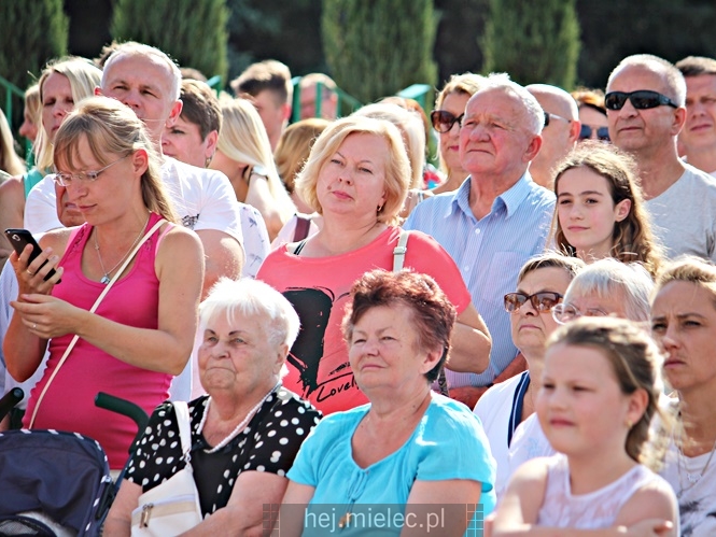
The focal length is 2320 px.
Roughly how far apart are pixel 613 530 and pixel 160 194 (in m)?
3.50

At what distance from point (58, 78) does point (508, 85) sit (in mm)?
2143

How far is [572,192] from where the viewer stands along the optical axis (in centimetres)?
896

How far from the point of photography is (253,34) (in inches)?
1706

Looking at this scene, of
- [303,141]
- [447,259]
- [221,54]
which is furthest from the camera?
[221,54]

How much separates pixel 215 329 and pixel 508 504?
2086 millimetres

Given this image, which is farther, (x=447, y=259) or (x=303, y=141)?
(x=303, y=141)

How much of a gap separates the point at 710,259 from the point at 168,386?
2.91 m

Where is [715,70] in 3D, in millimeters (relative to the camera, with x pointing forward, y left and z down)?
(13120, -2025, -1122)

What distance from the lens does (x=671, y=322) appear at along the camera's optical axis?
6756 mm

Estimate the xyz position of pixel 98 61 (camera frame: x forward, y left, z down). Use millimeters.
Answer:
(12673, 1418, -1129)

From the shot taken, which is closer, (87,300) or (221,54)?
(87,300)

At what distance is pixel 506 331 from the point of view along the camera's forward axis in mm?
9215

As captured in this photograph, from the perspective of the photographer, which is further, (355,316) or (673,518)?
(355,316)

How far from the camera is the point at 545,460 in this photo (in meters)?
5.51

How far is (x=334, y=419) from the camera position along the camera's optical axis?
22.7ft

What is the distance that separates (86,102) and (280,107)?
26.7ft

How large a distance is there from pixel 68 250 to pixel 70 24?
107ft

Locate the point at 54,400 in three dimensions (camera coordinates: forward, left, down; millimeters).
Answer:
(7608, 996, 434)

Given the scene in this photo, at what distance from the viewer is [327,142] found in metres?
8.68

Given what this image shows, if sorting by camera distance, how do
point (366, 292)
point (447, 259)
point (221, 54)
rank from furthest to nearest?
point (221, 54) > point (447, 259) > point (366, 292)

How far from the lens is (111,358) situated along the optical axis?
763cm

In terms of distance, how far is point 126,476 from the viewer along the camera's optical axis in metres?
7.16
